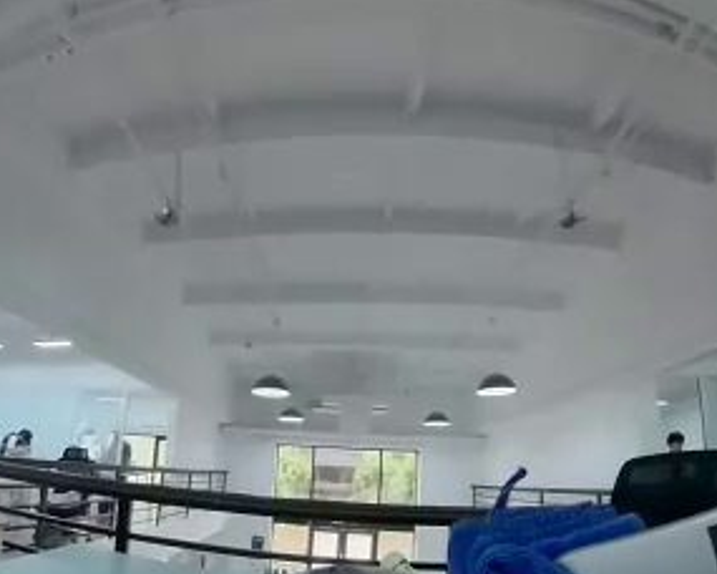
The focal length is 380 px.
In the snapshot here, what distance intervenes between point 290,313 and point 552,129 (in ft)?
13.70

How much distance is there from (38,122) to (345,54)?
2.50 meters

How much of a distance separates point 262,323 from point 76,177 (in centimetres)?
374.9

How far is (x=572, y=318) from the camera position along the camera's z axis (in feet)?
18.71

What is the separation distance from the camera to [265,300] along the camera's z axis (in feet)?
17.84

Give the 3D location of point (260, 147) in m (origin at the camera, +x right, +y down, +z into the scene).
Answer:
(-0.836, -1.306, 3.418)

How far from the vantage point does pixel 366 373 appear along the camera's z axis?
6975 mm

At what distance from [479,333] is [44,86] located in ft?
21.11

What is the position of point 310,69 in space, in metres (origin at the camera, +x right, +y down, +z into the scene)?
(-0.275, -1.619, 2.751)

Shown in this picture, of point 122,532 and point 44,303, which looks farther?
point 44,303

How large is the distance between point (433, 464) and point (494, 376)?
8.887ft

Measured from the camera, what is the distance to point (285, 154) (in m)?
3.53

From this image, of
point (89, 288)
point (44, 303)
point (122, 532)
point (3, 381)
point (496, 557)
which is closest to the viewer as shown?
point (496, 557)

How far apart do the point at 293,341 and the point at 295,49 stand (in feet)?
15.38

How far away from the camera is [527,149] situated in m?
3.57

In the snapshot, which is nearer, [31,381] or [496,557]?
[496,557]

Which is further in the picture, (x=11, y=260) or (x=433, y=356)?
(x=433, y=356)

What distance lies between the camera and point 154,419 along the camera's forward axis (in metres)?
5.08

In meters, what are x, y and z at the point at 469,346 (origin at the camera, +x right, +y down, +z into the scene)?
(1.893, 0.945, 6.528)

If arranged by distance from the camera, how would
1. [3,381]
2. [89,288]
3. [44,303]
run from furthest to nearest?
[3,381] → [89,288] → [44,303]

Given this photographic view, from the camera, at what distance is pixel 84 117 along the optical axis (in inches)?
102.00

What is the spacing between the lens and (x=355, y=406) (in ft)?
23.18

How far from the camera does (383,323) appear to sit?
6.20 m
